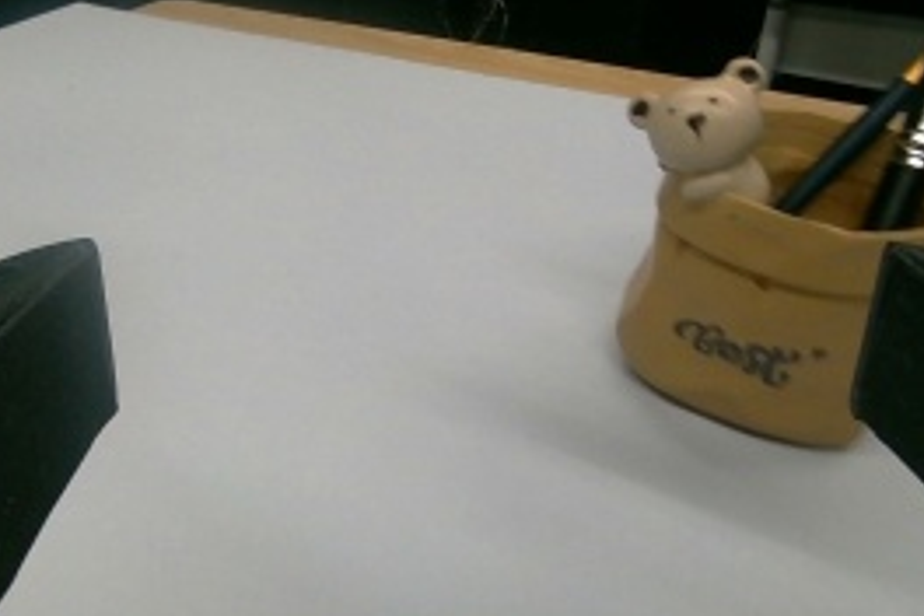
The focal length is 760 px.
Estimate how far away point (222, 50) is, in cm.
54.3
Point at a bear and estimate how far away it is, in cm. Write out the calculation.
Location: (698, 120)
Endpoints: (697, 83), (701, 202)
Size in pixels = √((701 − 697)² + (202 − 83)²) = 119 px
Actual size ≈ 3.1 cm
Distance from the camera = focal length × actual size ÷ size in pixels = 760 × 3.1 ÷ 119 = 19.8 cm
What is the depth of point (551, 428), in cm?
23.6
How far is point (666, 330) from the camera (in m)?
0.227
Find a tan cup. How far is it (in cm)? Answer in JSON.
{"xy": [743, 309], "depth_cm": 20.4}
